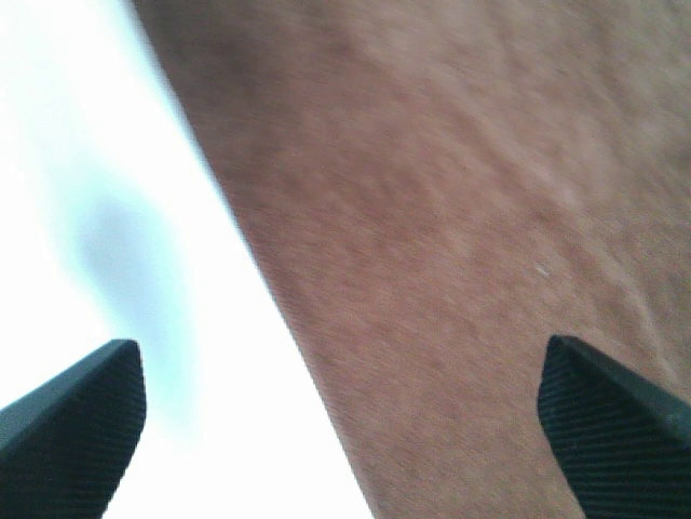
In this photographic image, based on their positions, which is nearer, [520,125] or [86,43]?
[86,43]

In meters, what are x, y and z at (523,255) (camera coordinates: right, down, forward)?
(0.097, 0.011, 0.288)

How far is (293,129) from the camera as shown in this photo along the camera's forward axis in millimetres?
248

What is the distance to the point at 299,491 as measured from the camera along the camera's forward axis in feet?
0.89

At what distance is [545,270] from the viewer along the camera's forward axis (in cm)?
29.3

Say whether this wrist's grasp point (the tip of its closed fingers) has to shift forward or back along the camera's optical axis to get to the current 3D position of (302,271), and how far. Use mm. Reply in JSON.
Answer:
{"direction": "forward", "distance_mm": 137}

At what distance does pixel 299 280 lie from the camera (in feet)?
0.84

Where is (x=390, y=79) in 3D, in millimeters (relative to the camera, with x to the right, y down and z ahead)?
(23, -75, 257)

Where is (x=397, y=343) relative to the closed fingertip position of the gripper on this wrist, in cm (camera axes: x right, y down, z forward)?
(2.8, 2.4, 15.5)

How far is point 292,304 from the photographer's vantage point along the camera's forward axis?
0.847 ft

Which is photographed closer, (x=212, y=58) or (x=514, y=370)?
(x=212, y=58)

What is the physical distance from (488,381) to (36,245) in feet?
0.76

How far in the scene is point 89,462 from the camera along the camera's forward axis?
0.10 m

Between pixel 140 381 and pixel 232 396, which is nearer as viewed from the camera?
pixel 140 381

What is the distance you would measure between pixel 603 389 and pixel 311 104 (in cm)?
18.7

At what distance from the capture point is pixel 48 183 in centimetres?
22.4

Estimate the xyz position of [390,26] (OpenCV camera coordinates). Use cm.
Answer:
(2.2, -9.9, 25.4)

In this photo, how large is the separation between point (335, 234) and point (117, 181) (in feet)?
0.33

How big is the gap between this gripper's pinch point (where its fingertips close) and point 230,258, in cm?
13.9

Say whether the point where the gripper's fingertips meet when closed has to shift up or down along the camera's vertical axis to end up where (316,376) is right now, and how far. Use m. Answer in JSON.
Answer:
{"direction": "down", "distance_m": 0.038}

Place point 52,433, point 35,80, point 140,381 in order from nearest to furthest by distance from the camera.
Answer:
point 52,433
point 140,381
point 35,80

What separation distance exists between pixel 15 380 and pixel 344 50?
0.20 m

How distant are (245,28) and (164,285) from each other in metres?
0.12

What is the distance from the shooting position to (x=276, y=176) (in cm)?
24.9

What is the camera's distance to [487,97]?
0.27 m

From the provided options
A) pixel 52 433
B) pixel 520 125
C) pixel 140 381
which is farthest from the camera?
pixel 520 125

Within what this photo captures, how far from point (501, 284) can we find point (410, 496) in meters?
0.12
